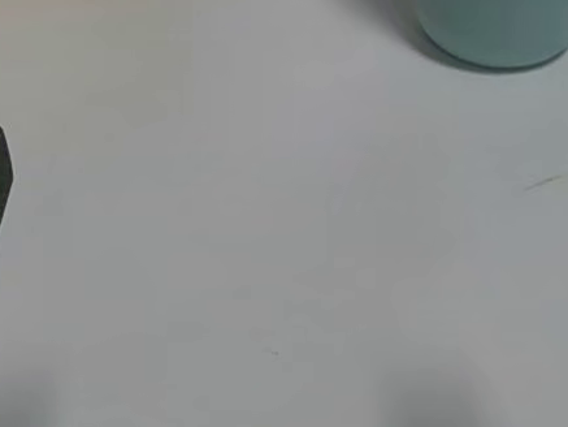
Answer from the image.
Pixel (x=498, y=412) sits 21.5 centimeters from the camera.
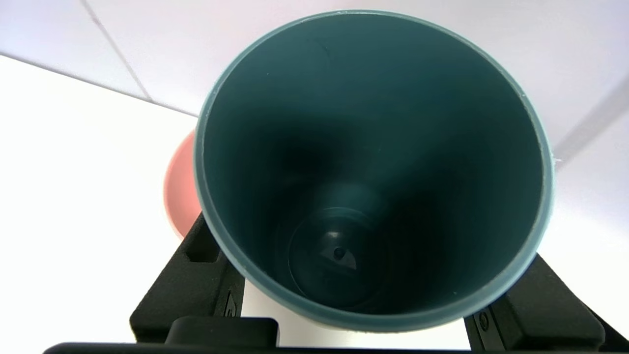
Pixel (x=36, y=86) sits 43.7 centimeters from the camera.
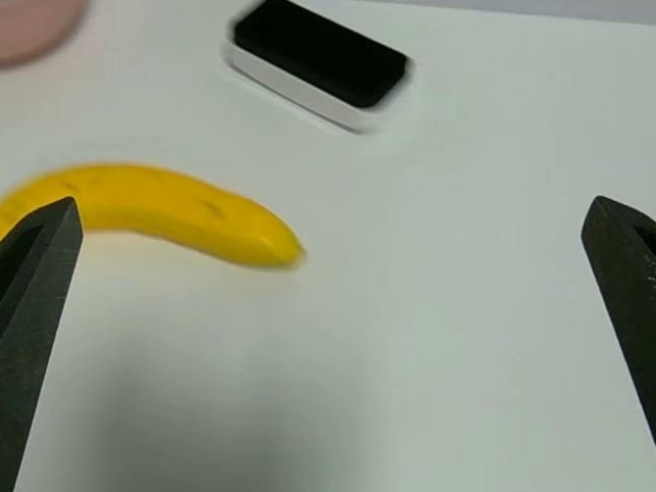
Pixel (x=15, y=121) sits 44.8 centimeters from the camera.
